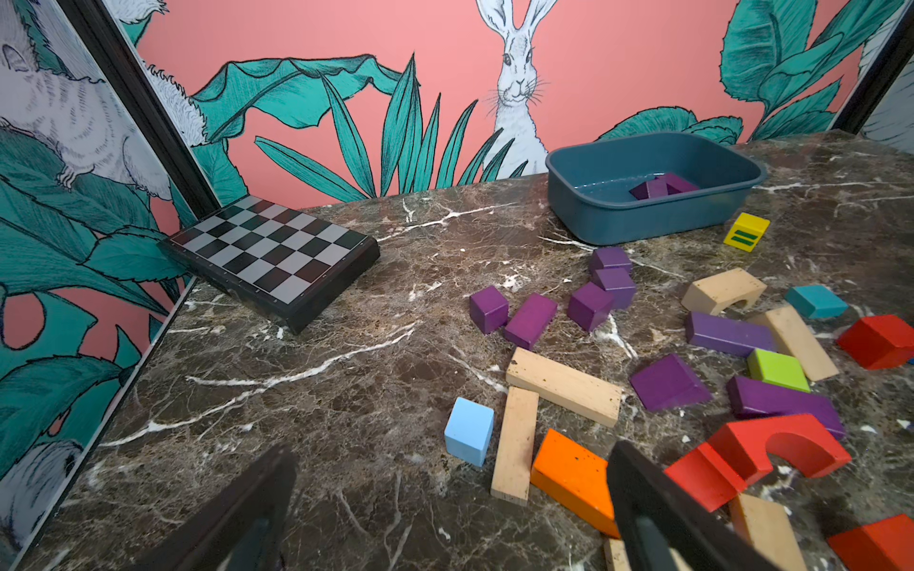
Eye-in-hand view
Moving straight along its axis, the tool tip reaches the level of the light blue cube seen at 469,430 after nine centimetres.
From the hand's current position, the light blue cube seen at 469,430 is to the right.
